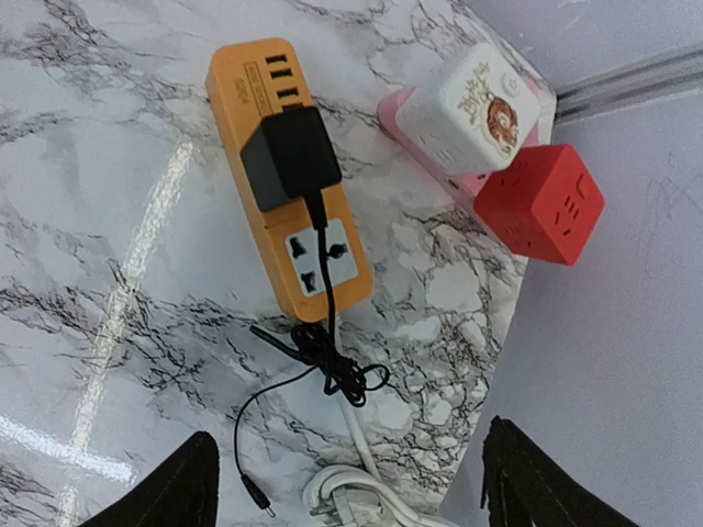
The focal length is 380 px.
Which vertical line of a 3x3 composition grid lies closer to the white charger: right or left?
right
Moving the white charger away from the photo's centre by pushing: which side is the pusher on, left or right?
left
